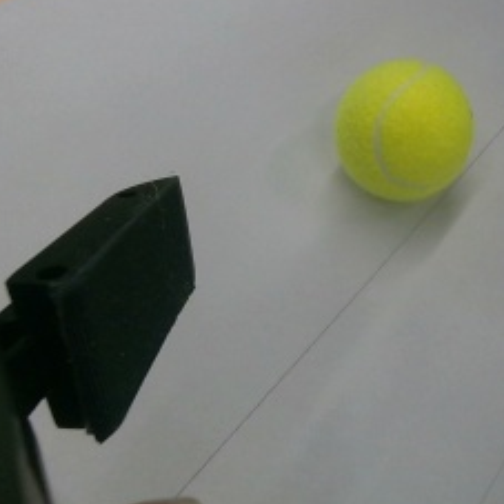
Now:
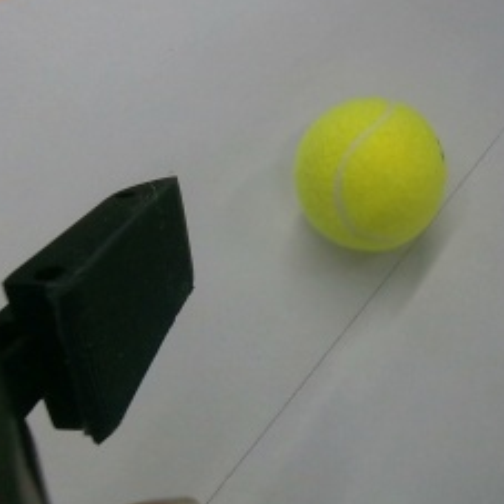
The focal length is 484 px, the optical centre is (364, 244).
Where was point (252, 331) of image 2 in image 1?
[291, 268]
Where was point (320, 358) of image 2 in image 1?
[354, 294]
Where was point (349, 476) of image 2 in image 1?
[380, 396]
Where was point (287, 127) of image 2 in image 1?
[323, 95]
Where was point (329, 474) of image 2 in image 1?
[362, 393]
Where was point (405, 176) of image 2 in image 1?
[439, 125]
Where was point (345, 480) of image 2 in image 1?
[376, 399]
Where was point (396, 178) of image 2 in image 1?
[431, 127]
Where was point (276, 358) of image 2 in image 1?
[313, 292]
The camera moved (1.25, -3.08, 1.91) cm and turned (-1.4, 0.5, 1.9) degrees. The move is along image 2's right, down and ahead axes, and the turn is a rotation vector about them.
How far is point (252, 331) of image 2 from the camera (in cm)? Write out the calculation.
Same point in image 1: (291, 268)
Lens distortion: small
Without the rotation = (291, 268) rotated by (1.4, -0.5, -1.9) degrees = (287, 259)
Disparity in y = 259 - 331 = -72 px
Pixels from centre = 259 - 244 = 15 px
Depth = (focal length × move down - pixels from centre × move ahead) / disparity = (484 × (-3.08) - 15 × 1.91) / (-72) = (-1490.72 - 28.65) / (-72) = -1519.37 / (-72) = 21.1 cm
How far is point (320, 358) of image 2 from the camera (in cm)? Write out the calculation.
Same point in image 1: (354, 294)
Lens distortion: small
Without the rotation = (354, 294) rotated by (1.4, -0.5, -1.9) degrees = (351, 282)
Disparity in y = 282 - 358 = -76 px
Pixels from centre = 282 - 244 = 38 px
Depth = (focal length × move down - pixels from centre × move ahead) / disparity = (484 × (-3.08) - 38 × 1.91) / (-76) = (-1490.72 - 72.58) / (-76) = -1563.3 / (-76) = 20.6 cm
